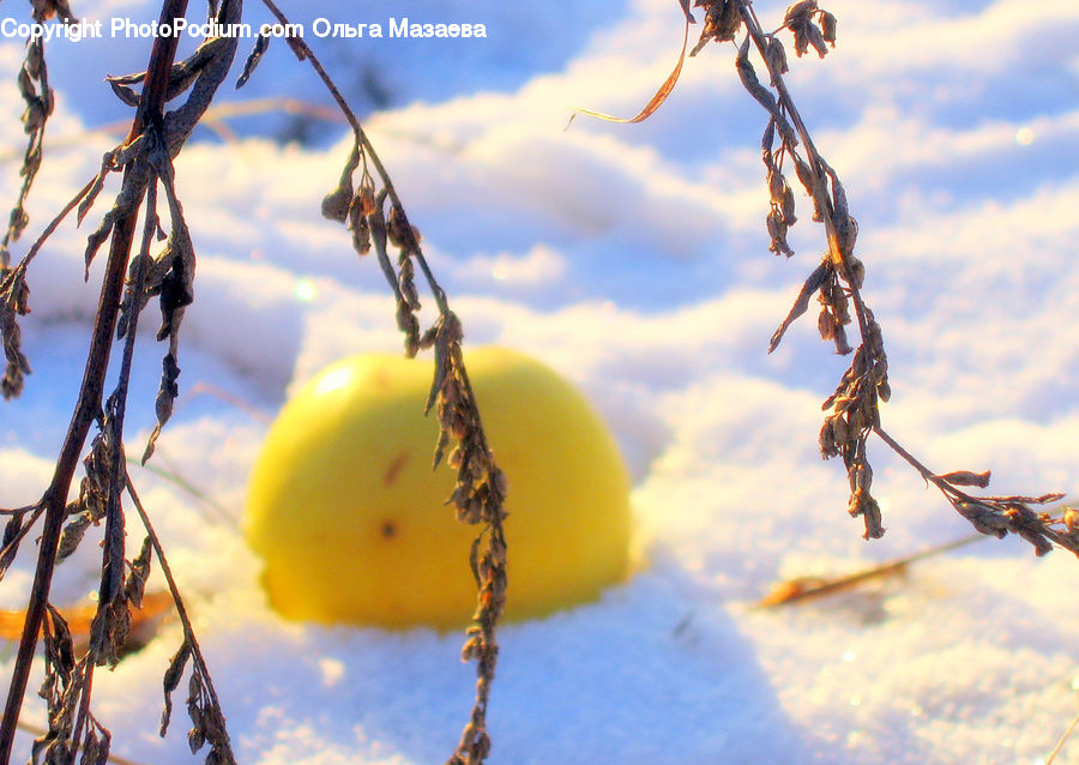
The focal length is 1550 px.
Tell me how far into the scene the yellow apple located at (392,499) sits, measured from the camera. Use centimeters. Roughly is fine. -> ~31cm
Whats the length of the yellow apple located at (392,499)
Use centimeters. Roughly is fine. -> ~8cm
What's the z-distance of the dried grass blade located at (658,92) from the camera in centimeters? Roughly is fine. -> ~19cm
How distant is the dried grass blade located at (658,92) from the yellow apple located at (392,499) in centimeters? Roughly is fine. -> ~14cm
